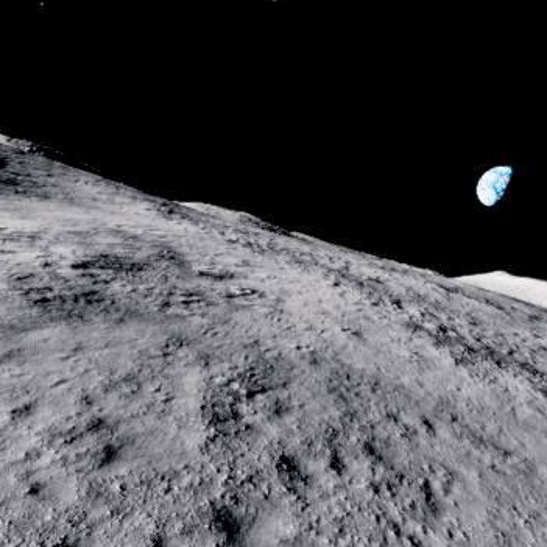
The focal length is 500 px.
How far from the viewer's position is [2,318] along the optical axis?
45.2ft

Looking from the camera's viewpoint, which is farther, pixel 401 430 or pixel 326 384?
pixel 326 384

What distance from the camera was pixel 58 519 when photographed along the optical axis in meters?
7.29

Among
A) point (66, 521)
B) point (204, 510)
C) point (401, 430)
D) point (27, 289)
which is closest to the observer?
point (66, 521)

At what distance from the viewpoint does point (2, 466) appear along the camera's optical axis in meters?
8.16

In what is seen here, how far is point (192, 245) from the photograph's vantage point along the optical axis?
38057 millimetres

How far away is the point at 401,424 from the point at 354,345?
648 cm

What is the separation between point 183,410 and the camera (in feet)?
35.8

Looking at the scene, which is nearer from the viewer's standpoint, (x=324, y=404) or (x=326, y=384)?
(x=324, y=404)

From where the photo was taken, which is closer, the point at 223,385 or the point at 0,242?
the point at 223,385

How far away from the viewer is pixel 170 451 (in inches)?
368

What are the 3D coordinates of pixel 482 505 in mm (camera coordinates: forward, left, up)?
(9397, -4209, -4699)

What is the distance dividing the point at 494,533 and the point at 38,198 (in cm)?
4561

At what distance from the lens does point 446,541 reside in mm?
8137

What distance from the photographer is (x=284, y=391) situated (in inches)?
509

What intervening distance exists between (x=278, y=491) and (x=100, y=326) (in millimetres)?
7985

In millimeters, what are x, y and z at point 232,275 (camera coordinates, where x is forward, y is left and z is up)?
(27927, 1956, -162)

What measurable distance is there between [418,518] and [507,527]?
73.5 inches

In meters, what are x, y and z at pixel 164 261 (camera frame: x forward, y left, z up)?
(27.50, 5.40, 0.58)

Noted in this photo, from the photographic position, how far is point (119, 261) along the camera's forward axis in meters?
24.6

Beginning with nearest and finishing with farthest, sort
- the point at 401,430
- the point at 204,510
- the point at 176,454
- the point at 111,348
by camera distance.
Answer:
the point at 204,510 < the point at 176,454 < the point at 401,430 < the point at 111,348

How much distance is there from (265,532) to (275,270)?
26.5 meters

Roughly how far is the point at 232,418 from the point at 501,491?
6009 mm
